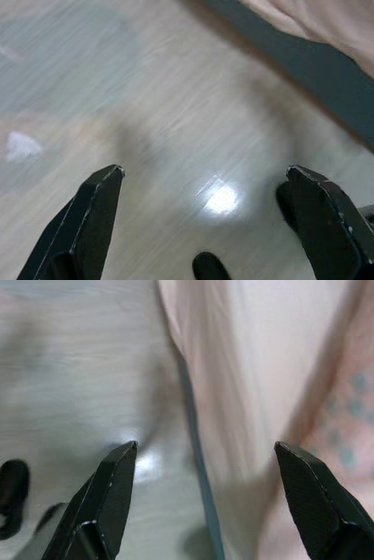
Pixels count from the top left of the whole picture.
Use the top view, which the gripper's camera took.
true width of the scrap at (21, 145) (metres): 0.066
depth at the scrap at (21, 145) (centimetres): 70.7
